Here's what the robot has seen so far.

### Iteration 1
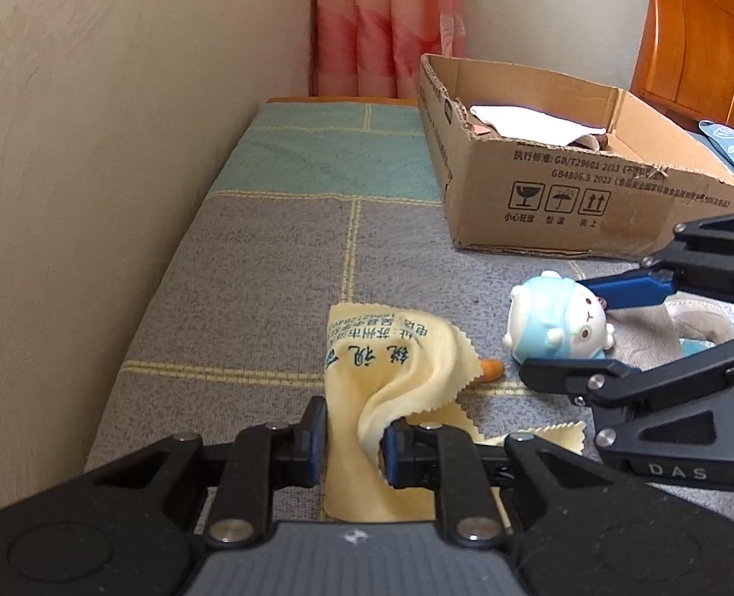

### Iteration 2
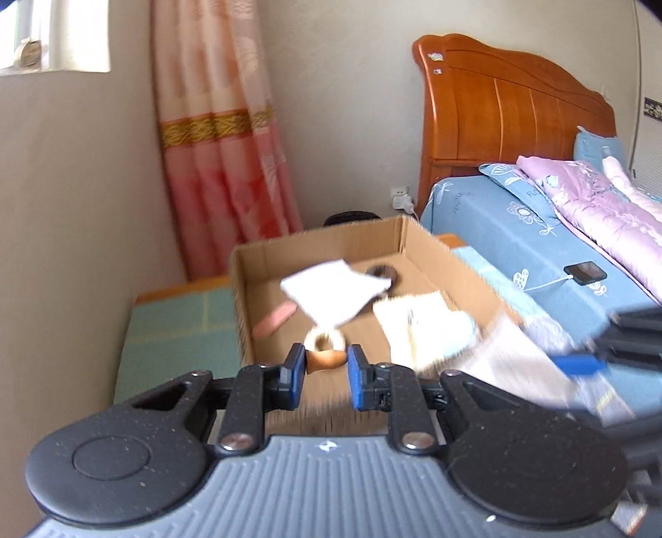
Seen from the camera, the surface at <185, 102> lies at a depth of 0.589 m.
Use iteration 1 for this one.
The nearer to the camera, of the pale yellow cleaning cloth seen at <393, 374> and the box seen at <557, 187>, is the pale yellow cleaning cloth.
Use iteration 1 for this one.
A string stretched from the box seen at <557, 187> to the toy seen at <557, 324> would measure 0.100 m.
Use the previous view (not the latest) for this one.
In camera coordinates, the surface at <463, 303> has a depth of 0.225 m.
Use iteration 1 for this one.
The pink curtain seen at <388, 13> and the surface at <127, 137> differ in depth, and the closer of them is the surface at <127, 137>.
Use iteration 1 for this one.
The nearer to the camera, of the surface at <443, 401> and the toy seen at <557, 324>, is the surface at <443, 401>.
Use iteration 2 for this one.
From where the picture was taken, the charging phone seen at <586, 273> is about 0.592 m away.
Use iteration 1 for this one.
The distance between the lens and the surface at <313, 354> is 0.198 m.
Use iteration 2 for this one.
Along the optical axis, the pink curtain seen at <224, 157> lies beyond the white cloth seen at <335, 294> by 0.321 m.
